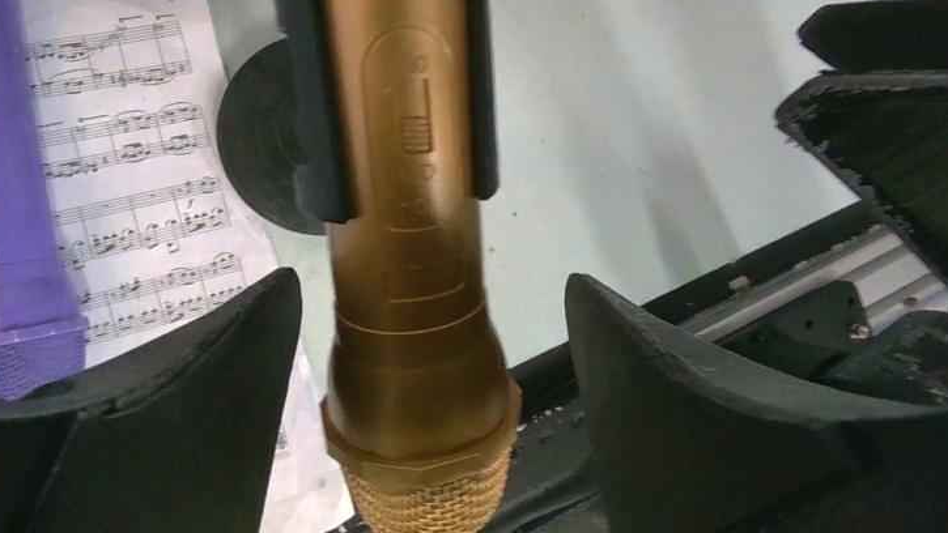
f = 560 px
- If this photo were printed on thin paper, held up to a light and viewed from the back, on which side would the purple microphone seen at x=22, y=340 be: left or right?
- right
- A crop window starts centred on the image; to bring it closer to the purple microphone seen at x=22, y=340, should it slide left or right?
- left
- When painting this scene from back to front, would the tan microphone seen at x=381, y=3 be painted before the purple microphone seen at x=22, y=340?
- no
